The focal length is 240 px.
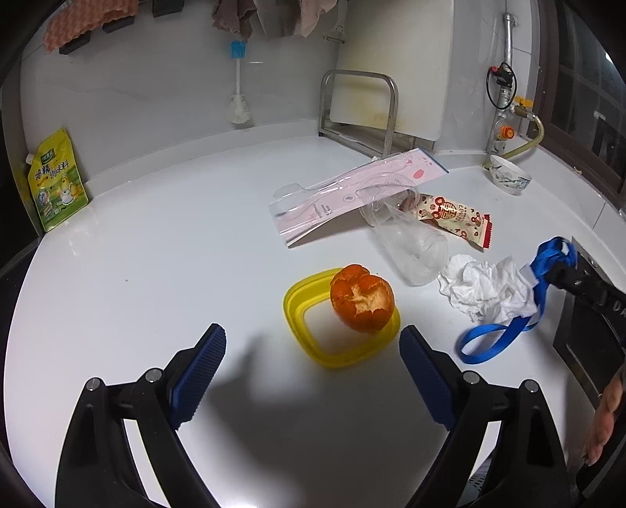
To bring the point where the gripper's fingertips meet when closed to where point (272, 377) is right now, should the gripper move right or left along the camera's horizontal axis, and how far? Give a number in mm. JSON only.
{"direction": "left", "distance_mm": 26}

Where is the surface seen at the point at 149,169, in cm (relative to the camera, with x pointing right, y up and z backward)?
(-32.3, 18.3, -36.6)

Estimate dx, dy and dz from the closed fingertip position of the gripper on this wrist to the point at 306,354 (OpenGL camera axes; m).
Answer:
(-0.004, -0.026, -0.020)

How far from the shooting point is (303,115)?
0.478 meters

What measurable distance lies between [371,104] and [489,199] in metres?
0.283

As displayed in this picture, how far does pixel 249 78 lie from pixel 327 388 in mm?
514

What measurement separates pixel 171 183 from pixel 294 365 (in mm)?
349

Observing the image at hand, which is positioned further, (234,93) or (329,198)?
(234,93)

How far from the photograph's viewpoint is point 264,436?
11.0 cm

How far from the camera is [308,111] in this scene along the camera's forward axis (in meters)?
0.478

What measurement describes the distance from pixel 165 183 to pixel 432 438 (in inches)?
18.30

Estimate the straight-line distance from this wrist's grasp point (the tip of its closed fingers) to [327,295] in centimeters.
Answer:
5.6

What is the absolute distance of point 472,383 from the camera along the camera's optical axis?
0.204 feet

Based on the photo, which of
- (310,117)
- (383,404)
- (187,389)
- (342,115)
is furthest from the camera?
(310,117)

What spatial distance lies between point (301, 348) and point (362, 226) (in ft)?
0.506

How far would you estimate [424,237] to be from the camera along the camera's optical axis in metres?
0.174

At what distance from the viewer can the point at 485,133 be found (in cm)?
44.4

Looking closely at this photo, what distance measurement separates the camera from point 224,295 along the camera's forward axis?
18.2cm

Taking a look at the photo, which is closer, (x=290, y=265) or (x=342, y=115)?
(x=290, y=265)

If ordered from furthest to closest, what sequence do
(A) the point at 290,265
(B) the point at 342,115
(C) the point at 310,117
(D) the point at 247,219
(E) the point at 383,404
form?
(C) the point at 310,117, (B) the point at 342,115, (D) the point at 247,219, (A) the point at 290,265, (E) the point at 383,404

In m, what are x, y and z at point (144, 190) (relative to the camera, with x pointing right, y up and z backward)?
(-0.287, 0.123, -0.321)

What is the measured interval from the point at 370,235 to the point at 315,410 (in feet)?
0.585

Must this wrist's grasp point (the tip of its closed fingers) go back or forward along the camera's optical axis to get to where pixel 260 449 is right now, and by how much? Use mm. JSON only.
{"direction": "back", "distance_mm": 27}

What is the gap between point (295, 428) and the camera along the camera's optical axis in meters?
0.115

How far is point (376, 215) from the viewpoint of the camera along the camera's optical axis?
0.204 metres

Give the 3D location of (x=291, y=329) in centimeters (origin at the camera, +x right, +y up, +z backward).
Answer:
(-1.5, -4.6, -16.1)

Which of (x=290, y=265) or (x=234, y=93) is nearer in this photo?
(x=290, y=265)
